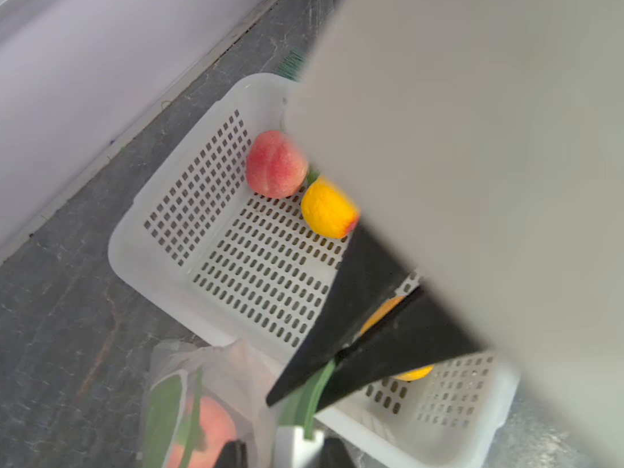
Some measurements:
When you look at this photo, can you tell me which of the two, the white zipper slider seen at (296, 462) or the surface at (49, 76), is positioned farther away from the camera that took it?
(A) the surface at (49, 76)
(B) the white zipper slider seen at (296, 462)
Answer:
A
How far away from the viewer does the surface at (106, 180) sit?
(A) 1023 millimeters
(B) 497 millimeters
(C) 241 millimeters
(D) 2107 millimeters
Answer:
B
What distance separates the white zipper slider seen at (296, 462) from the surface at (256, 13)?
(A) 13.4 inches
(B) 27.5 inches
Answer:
B
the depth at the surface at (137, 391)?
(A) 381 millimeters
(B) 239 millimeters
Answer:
A
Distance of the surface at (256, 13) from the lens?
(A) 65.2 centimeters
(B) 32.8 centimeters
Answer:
A
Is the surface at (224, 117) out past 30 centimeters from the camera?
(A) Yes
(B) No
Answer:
A
